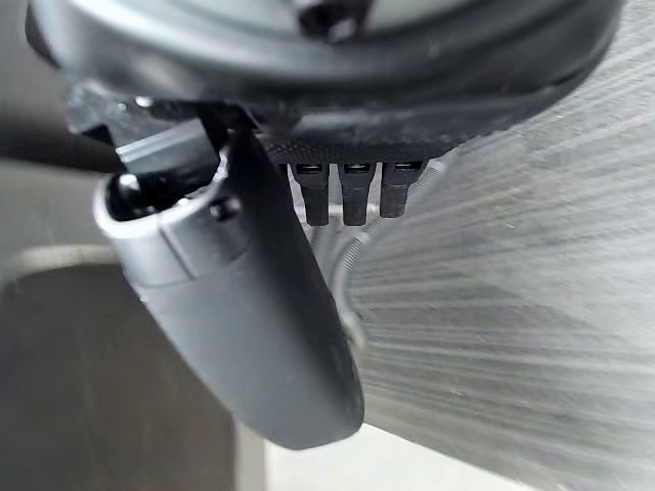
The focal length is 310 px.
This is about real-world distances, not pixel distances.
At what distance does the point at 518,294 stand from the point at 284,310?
0.66 meters

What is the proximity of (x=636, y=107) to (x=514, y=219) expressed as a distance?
0.24 meters

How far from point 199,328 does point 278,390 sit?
0.080 ft

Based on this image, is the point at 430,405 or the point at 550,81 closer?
the point at 550,81

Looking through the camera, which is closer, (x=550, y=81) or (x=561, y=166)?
(x=550, y=81)

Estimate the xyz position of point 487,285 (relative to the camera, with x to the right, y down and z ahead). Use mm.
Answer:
(325, 73, 640)

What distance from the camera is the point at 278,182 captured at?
0.199 feet

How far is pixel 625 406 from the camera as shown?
47.8 cm

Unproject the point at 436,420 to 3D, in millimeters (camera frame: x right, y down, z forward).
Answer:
(248, 404, 730)

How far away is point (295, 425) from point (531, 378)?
66.5 cm

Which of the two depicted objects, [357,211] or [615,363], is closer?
[357,211]

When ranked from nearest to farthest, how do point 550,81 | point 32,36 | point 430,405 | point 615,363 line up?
point 550,81
point 32,36
point 615,363
point 430,405

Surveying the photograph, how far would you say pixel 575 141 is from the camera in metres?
0.53

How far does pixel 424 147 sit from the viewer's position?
3.29 inches

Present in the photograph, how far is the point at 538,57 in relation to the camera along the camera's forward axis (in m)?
0.04

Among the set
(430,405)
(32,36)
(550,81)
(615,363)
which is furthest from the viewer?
(430,405)

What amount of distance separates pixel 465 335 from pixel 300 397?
69.0cm

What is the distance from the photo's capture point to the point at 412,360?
30.58 inches

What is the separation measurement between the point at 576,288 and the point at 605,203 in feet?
0.49

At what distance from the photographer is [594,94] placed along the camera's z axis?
0.50m

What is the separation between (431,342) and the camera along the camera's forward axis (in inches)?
29.00

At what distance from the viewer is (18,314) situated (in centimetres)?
14.8

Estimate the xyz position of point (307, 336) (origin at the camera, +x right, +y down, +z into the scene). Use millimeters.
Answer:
(-5, 18, 66)
